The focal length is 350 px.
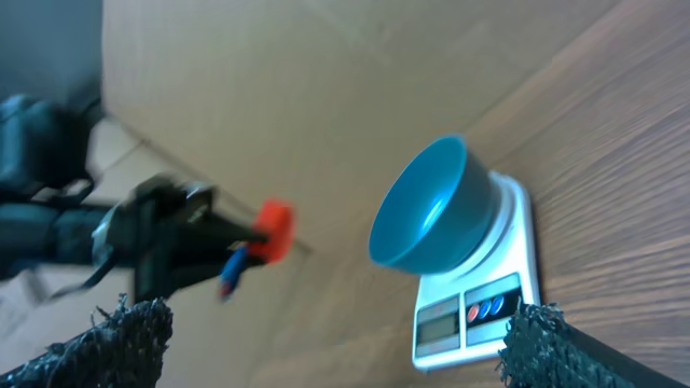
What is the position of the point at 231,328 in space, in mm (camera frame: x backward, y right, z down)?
(-984, -313, 383)

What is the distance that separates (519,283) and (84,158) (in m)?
0.37

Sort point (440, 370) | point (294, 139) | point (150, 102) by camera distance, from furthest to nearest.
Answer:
point (150, 102) > point (294, 139) > point (440, 370)

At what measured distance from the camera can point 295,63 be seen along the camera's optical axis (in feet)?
2.20

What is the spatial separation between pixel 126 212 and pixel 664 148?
0.42 meters

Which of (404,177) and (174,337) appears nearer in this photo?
(404,177)

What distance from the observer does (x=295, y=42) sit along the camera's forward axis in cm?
64.0

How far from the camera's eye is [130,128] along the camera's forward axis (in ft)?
3.23

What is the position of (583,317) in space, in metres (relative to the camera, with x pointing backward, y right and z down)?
(-0.259, 0.180, 0.093)

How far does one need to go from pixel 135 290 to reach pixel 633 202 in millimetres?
393

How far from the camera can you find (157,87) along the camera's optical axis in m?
0.84

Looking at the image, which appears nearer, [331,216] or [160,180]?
[160,180]

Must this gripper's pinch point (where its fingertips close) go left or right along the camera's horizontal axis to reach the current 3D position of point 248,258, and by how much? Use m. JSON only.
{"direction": "left", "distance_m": 0.076}

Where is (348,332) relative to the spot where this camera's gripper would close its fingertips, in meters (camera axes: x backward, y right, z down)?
(-0.483, 0.011, 0.197)

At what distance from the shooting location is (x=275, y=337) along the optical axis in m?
0.94

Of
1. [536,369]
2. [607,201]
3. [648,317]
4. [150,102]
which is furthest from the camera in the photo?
[150,102]

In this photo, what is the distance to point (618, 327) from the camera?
0.23 m

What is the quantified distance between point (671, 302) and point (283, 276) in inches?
38.86

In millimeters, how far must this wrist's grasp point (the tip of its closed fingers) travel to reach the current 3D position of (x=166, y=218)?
213

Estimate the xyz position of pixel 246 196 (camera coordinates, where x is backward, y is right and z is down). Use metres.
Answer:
(-1.032, -0.282, 0.013)

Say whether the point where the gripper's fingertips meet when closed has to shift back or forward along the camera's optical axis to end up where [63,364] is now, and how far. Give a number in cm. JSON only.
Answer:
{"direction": "back", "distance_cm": 3.4}

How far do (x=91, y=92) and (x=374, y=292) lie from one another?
930mm

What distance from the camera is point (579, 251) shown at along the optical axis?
292mm

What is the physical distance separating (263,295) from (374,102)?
686 mm

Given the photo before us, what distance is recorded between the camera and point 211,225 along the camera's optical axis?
27.1cm

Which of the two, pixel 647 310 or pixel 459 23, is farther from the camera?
pixel 459 23

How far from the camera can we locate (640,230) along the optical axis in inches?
10.15
